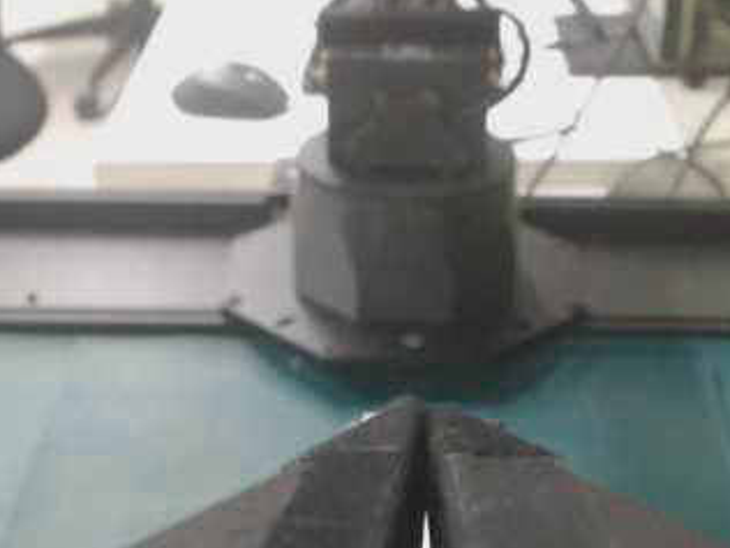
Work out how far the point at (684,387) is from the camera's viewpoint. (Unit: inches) About 28.9 inches.
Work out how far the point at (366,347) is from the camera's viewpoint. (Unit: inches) Close to 28.8 inches.
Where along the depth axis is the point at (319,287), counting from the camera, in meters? The point at (319,287) sits about 0.760 meters away.
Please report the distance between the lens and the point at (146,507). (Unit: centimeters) 64.4 centimeters from the camera.
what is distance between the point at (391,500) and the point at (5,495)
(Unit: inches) Estimated: 22.1 inches.
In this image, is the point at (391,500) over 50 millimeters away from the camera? yep
